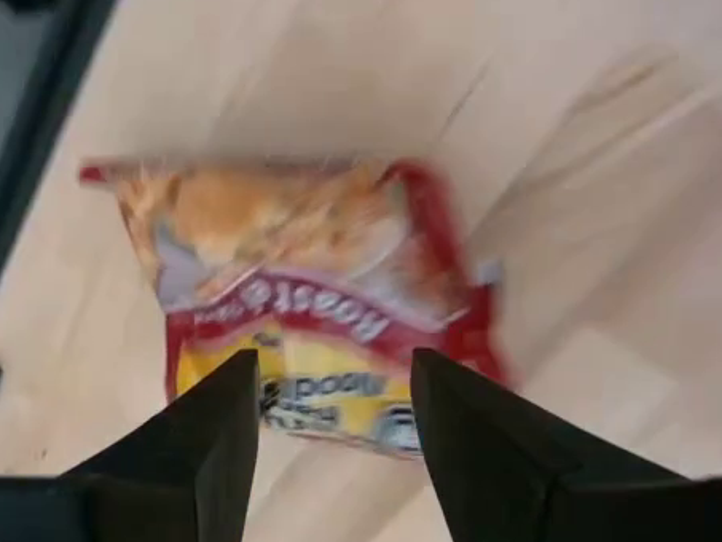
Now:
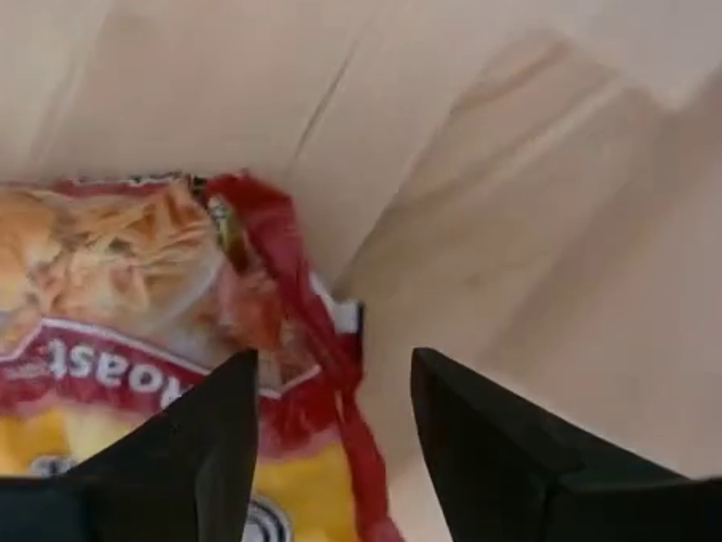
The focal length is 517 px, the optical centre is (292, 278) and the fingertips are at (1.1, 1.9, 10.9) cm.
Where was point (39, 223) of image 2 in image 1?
[264, 194]
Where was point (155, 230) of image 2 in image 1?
[356, 202]
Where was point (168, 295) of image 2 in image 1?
[369, 250]
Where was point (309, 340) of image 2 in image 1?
[456, 289]
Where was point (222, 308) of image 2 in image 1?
[408, 261]
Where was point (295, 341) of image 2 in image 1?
[446, 290]
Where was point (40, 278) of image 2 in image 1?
[271, 237]
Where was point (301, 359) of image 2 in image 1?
[451, 303]
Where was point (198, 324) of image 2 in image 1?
[391, 273]
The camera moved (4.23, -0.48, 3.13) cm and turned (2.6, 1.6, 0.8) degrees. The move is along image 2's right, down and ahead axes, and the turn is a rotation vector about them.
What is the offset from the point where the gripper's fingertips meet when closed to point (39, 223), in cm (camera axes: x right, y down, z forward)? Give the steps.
In image 1: (264, 194)
Lens distortion: small
Without the rotation = (264, 194) rotated by (-2.6, -1.6, -0.8) degrees = (249, 218)
Parallax in x = 249 - 39 = 210 px
Pixels from centre = 249 - 292 = -43 px
Depth = (focal length * move right - pixels from centre * move ahead) / parallax = (517 * 4.23 - (-43) * 3.13) / 210 = (2186.91 - (-134.59)) / 210 = 2321.5 / 210 = 11.1 cm
Right of the camera = (x - centre x) * depth / focal length = (39 - 292) * 11.1 / 517 = -5.4 cm
Down from the camera = (y - centre y) * depth / focal length = (223 - 278) * 11.1 / 517 = -1.2 cm
Offset = (right, down, depth) - fingertips = (-5.4, -1.2, 11.1) - (1.1, 1.9, 10.9) = (-6.5, -3.1, 0.2) cm
Between the fingers? no
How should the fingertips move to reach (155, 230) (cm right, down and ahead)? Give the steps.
In image 1: (356, 202)
Lens distortion: small
Without the rotation = (356, 202) rotated by (-2.6, -1.6, -0.8) degrees = (340, 225)
Parallax in x = 340 - 155 = 185 px
Pixels from centre = 340 - 292 = 48 px
Depth = (focal length * move right - pixels from centre * move ahead) / parallax = (517 * 4.23 - 48 * 3.13) / 185 = (2186.91 - 150.24) / 185 = 2036.67 / 185 = 11.0 cm
Right of the camera = (x - centre x) * depth / focal length = (155 - 292) * 11.0 / 517 = -2.9 cm
Down from the camera = (y - centre y) * depth / focal length = (230 - 278) * 11.0 / 517 = -1.0 cm
Offset = (right, down, depth) - fingertips = (-2.9, -1.0, 11.0) - (1.1, 1.9, 10.9) = (-4.0, -2.9, 0.1) cm
Between the fingers? no
